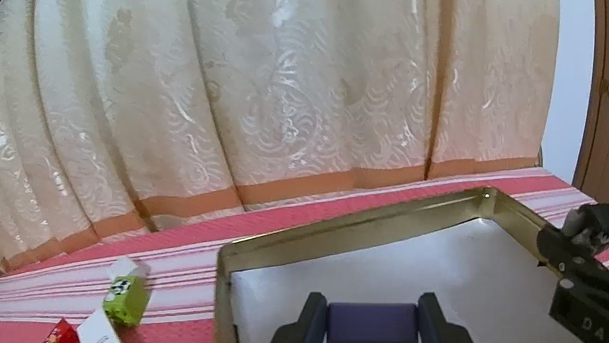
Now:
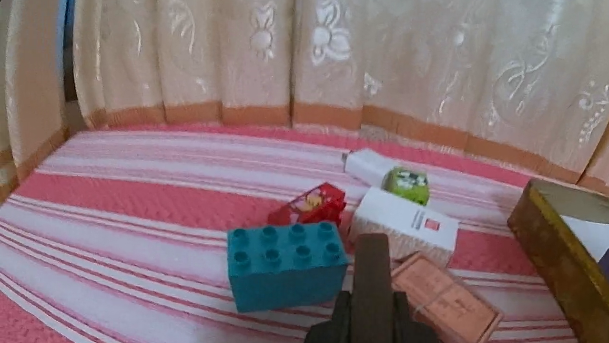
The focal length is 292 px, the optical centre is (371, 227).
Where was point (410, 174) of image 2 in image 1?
[121, 282]
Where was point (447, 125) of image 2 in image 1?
[207, 191]
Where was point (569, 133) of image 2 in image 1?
[376, 126]
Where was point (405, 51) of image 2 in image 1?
[141, 140]
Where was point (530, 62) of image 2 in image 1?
[262, 76]
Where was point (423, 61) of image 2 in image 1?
[156, 142]
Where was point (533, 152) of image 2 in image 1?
[330, 171]
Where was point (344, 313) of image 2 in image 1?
on the gripper
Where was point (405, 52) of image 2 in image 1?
[141, 141]
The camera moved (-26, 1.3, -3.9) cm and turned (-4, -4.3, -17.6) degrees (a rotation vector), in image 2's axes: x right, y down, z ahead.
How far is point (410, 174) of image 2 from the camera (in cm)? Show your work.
Match in image 1: (121, 282)
Lens distortion: too large to triangulate
Depth by eye ≈ 25.4 cm
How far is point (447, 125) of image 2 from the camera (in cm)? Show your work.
Match in image 1: (207, 191)
Lens distortion: too large to triangulate
Depth by eye ≈ 37.0 cm
